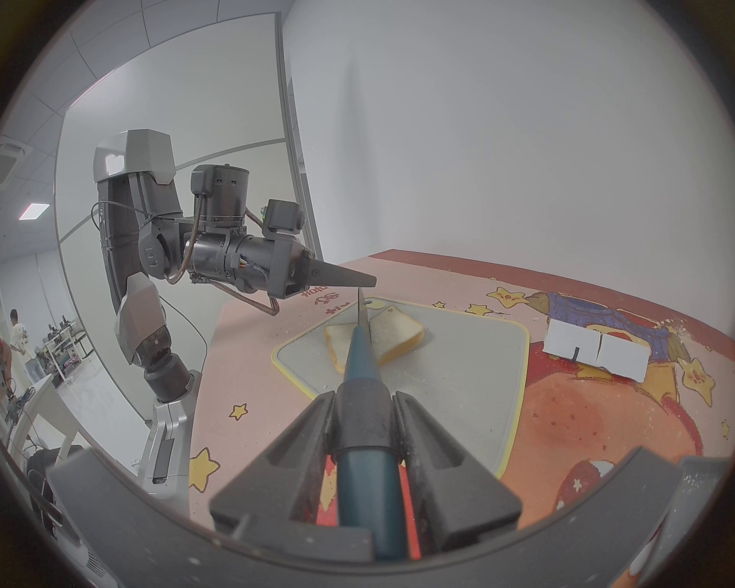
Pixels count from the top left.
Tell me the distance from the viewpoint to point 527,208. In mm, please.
318
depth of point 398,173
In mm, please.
588
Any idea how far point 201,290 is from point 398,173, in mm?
713
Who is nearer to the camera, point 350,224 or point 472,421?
point 472,421
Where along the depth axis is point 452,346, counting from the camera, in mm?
197
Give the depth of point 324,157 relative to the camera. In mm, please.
974
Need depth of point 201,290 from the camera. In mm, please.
485
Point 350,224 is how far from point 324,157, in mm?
448
